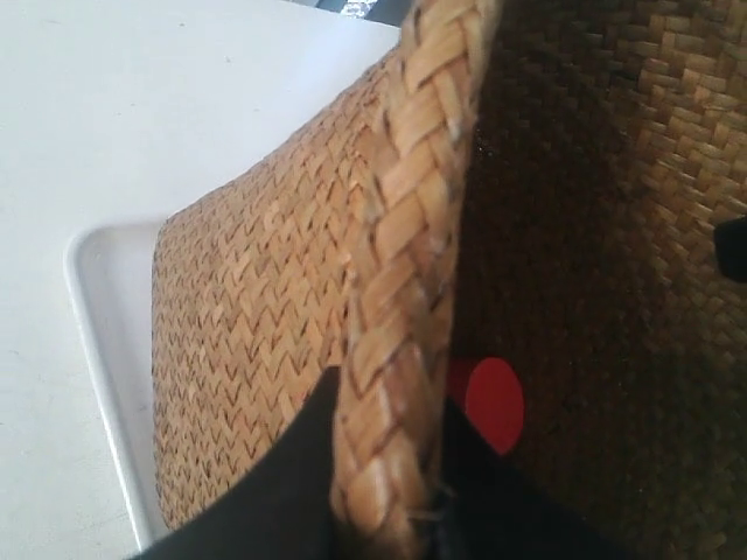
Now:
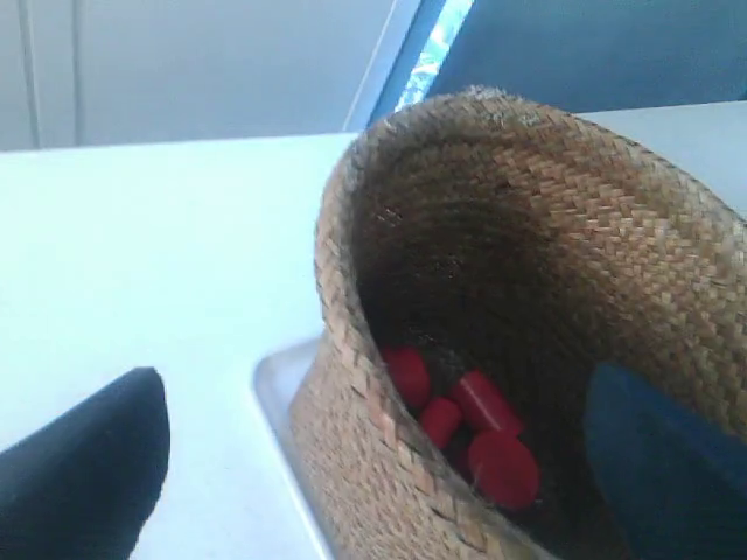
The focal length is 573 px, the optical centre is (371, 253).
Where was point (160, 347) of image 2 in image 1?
out of view
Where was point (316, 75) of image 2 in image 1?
out of view
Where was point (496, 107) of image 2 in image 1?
out of view
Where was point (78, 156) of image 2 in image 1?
out of view
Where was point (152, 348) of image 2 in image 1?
out of view
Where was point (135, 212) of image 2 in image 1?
out of view
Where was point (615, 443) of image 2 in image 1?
on the gripper
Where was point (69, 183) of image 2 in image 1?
out of view
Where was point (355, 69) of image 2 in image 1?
out of view
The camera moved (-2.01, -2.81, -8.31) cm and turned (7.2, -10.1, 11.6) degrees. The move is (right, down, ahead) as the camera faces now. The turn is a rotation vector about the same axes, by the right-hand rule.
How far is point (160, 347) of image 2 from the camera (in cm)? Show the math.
In image 1: out of view, so can't triangulate
Estimated depth ≈ 43.8 cm
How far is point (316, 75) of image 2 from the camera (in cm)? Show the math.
In image 1: out of view, so can't triangulate
Estimated depth ≈ 93.3 cm
